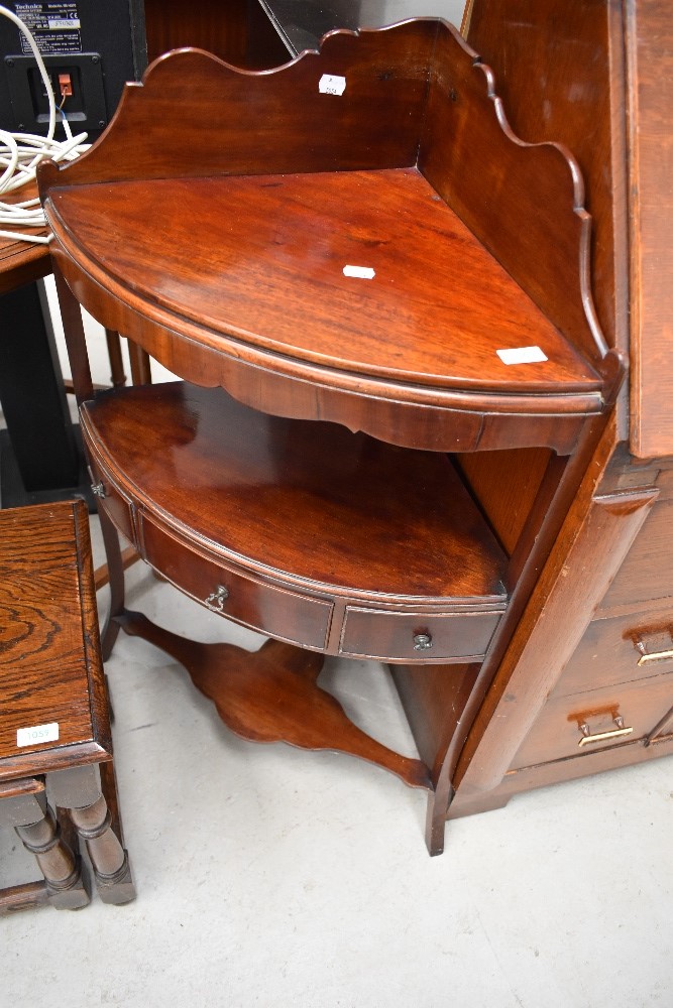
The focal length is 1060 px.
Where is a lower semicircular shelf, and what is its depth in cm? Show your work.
Pixel: (300, 524)
Edges: (82, 424), (499, 612)
Span in the image = √((499 - 82)² + (612 - 424)²) = 457 px
Actual span ≈ 54.2 cm
Distance = focal length · actual span / span in the image = 1060 · 54.2 / 457 = 125.7 cm
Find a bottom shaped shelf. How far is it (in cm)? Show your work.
Pixel: (275, 698)
Edges: (118, 616), (430, 782)
Span in the image = √((430 - 118)² + (782 - 616)²) = 353 px
Actual span ≈ 53.8 cm
Distance = focal length · actual span / span in the image = 1060 · 53.8 / 353 = 161.6 cm
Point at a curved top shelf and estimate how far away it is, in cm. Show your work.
Pixel: (331, 209)
Edges: (44, 168), (593, 313)
Span in the image = √((593 - 44)² + (313 - 168)²) = 568 px
Actual span ≈ 60.6 cm
Distance = focal length · actual span / span in the image = 1060 · 60.6 / 568 = 113.1 cm
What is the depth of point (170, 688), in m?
1.717
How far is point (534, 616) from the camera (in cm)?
117.6
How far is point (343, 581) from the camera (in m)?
1.175
